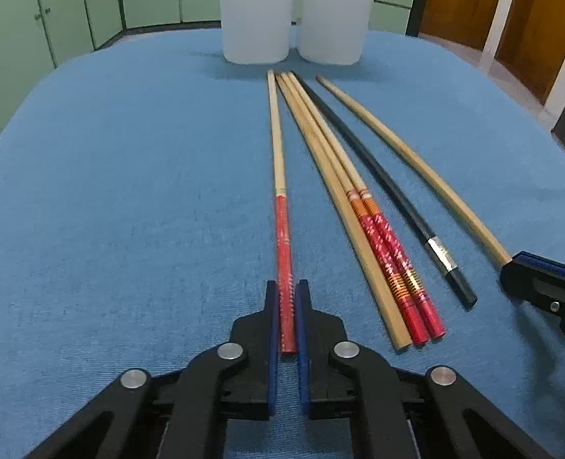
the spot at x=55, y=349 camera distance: 106 mm.
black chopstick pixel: x=367, y=163
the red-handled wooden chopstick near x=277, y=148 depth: 186 mm.
